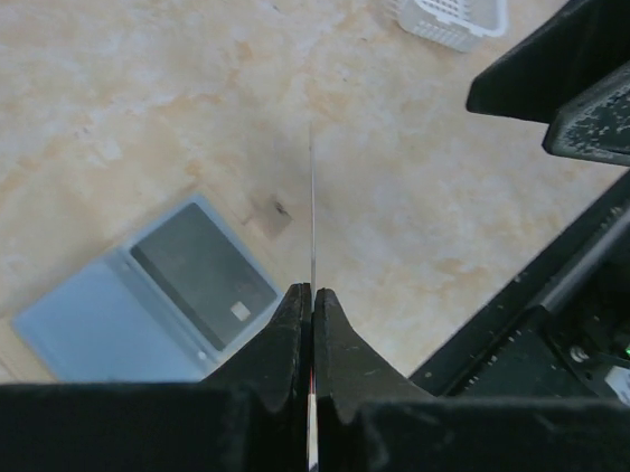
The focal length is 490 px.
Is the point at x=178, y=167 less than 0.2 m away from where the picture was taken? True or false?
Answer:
False.
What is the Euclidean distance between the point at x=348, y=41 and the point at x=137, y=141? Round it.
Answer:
0.21 m.
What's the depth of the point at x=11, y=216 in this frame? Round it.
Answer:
0.29 m.
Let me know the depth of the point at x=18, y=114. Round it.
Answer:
0.30 m.
